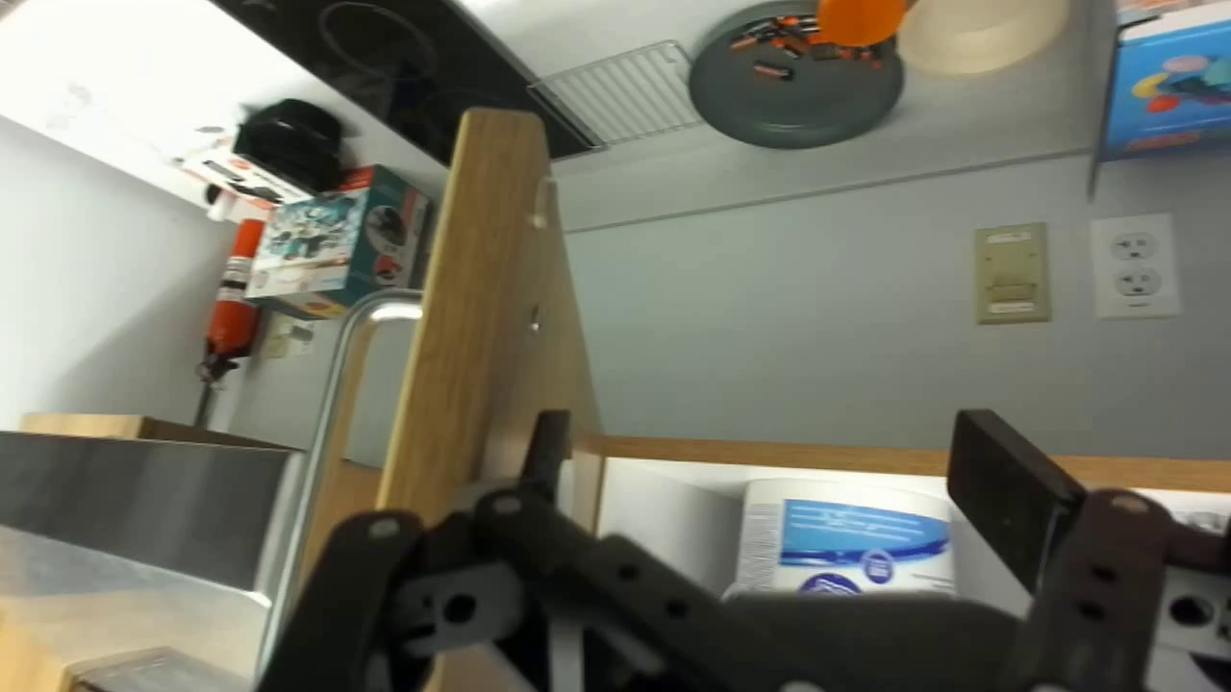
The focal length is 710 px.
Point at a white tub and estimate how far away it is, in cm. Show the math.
Location: (846, 538)
Edges: (739, 535), (951, 537)
Size in the image = sqrt((951 - 739)**2 + (537 - 535)**2) = 212 px
Real size ~ 13.4 cm
Distance from the camera = focal length * real size / size in the image = 710 * 13.4 / 212 = 44.9 cm
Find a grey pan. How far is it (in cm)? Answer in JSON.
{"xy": [798, 107], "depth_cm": 89.7}
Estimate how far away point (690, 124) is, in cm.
101.3
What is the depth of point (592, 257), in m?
1.140
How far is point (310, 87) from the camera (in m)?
1.059
